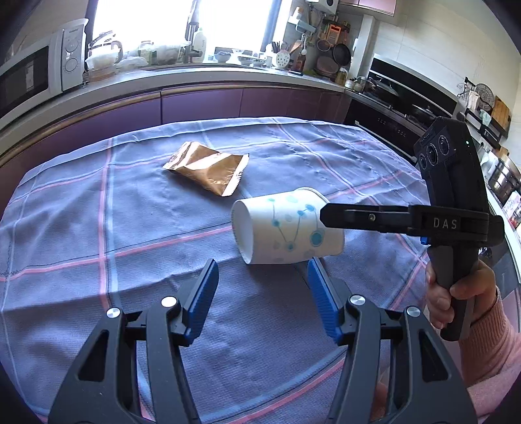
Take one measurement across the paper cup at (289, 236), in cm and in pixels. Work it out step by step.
Real size ~ 6.0 cm
Edge pixels: (281, 193), (294, 262)
Size in the image = sqrt((294 - 281)**2 + (262 - 193)**2) = 70 px
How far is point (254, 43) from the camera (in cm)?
124.4
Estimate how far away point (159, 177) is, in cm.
23.4
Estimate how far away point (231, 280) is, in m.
0.160
